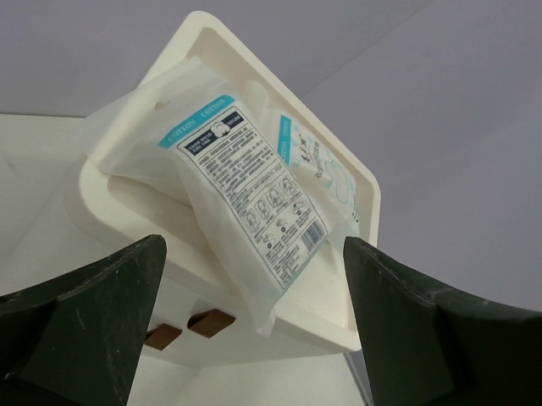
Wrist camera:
<question>Depth-wise, the spot at (60,256) or the spot at (129,34): which comes first?</question>
<answer>the spot at (60,256)</answer>
<question>Depth-wise, the spot at (468,84) or the spot at (74,49): which comes first?</question>
<answer>the spot at (74,49)</answer>
<question>Depth-wise, the spot at (235,29) or the spot at (101,222): which comes first?</question>
<answer>the spot at (101,222)</answer>
<question>Does the spot at (407,30) lie beyond 300 mm of the camera? Yes or no?</question>
<answer>yes</answer>
<question>Estimate how far the spot at (74,49) lies from the spot at (407,30) in the physical scene. Give it in millimeters.</question>
<answer>513 mm</answer>
<question>Measure the straight-line distance from the spot at (60,256) to the spot at (101,222). Give it in millimeters.</question>
<answer>77 mm</answer>
